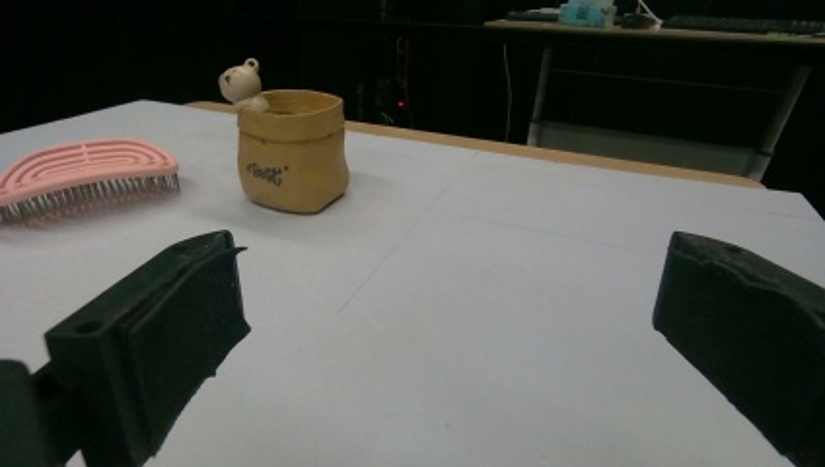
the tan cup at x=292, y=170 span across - 7.5 centimeters
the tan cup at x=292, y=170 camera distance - 30.1 centimeters
